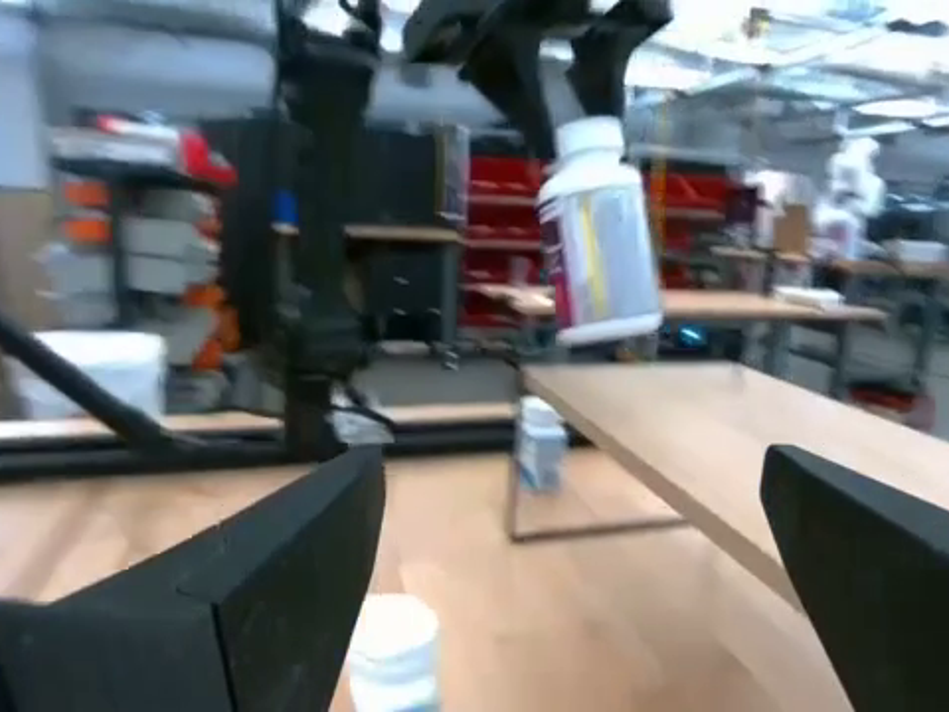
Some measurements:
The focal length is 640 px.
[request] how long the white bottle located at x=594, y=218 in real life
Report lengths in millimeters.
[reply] 134mm
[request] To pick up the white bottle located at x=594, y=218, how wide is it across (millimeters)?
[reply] 64mm
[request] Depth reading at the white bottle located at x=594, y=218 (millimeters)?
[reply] 375mm
